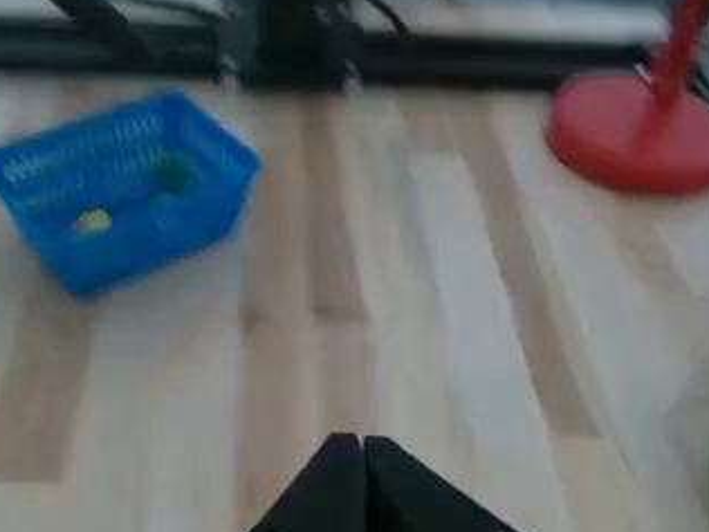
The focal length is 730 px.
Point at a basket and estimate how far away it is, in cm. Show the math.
Location: (120, 187)
Edge pixels: (21, 230), (237, 142)
Size in the image = √((237 - 21)² + (230 - 142)²) = 233 px
True size ≈ 15.3 cm
Depth = focal length × true size / size in the image = 730 × 15.3 / 233 = 47.9 cm
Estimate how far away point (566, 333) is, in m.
0.46
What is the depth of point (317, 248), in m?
0.50
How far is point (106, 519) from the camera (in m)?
0.36
